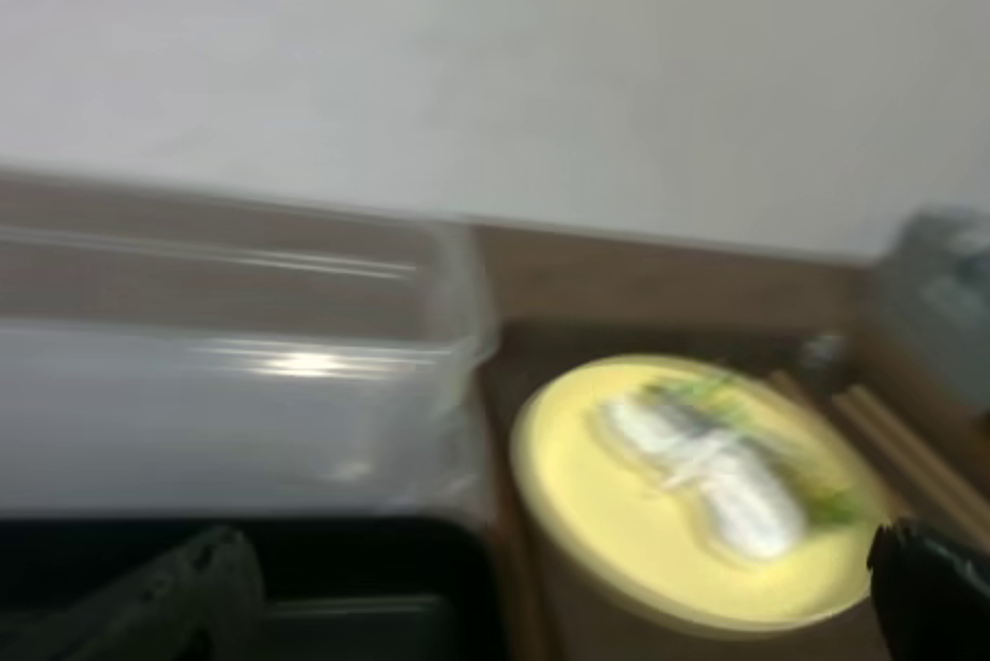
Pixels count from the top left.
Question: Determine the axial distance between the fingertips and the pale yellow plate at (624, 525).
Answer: 18.8 centimetres

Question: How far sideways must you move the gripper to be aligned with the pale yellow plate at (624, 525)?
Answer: Right 3.2 centimetres

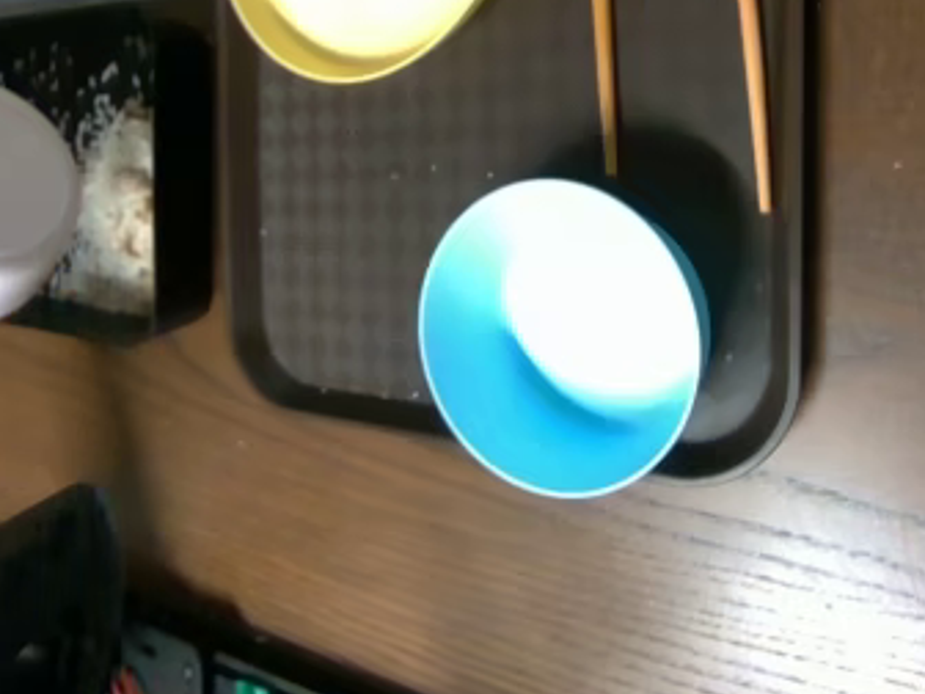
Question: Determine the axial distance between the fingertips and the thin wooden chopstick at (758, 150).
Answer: 24.5 centimetres

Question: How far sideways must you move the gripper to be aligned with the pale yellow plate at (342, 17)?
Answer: Left 8.4 centimetres

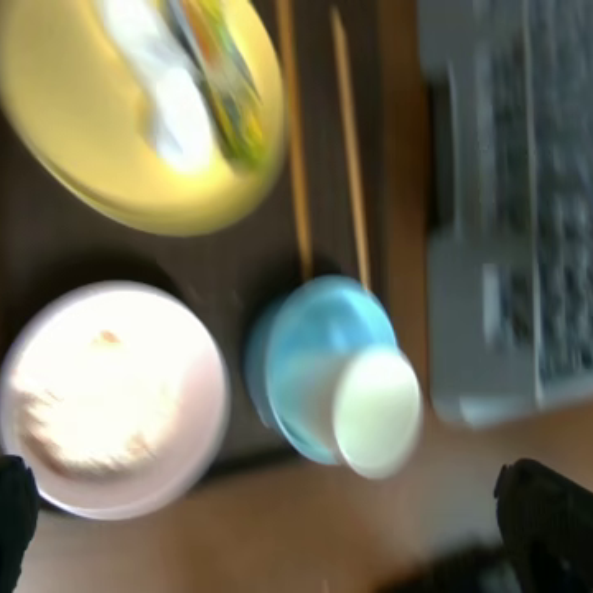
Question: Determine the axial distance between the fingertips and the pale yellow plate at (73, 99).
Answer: 25.7 centimetres

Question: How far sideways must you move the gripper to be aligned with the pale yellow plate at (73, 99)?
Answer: Left 11.2 centimetres

